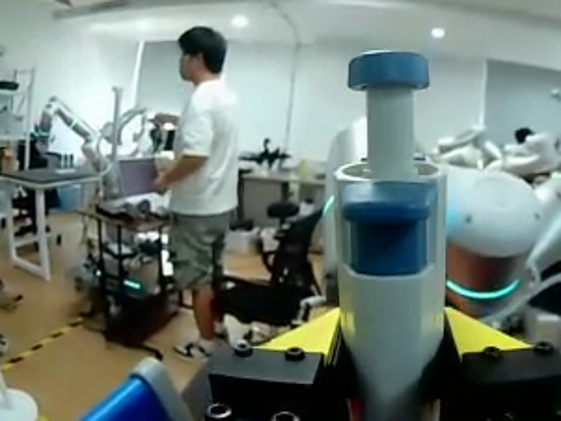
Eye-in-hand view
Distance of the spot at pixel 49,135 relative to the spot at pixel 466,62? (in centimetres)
485cm
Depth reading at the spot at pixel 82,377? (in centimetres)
169cm
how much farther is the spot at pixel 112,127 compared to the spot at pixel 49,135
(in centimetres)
44cm
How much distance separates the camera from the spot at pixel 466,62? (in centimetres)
455cm
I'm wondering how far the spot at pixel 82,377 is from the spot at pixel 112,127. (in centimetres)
189cm
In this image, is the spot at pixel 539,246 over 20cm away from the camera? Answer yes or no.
yes
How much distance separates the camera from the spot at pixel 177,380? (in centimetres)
181cm
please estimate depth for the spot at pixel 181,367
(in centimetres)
193cm
